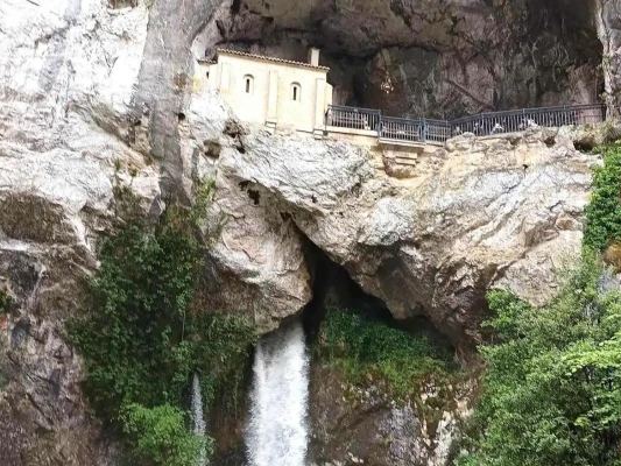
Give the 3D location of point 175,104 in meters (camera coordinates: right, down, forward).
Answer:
(-3.56, -3.39, 17.74)

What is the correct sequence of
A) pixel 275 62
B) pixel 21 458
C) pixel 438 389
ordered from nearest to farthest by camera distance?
1. pixel 21 458
2. pixel 438 389
3. pixel 275 62

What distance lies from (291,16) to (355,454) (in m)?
14.4

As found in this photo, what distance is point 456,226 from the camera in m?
17.2

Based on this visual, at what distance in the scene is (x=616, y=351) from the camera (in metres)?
8.54

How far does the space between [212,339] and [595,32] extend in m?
15.1

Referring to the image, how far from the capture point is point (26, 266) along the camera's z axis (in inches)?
593

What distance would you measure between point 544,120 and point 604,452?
13843mm

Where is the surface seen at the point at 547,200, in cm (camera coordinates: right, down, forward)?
(586, -79, 1666)

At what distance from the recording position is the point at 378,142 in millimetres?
19792

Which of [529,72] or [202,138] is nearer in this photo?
[202,138]

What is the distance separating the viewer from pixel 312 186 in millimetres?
18047

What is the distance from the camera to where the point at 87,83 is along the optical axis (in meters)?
16.5

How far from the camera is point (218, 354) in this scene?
17225 mm

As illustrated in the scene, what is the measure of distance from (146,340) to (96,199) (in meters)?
3.57

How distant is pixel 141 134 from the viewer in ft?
55.5

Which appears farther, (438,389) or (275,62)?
(275,62)

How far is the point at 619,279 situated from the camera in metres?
15.1

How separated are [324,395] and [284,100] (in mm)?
8641

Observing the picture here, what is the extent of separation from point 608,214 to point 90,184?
1232cm

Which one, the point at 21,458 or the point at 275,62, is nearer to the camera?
the point at 21,458

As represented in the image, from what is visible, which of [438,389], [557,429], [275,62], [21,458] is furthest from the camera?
[275,62]

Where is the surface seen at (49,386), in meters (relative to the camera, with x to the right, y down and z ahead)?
(-5.79, 3.40, 14.94)
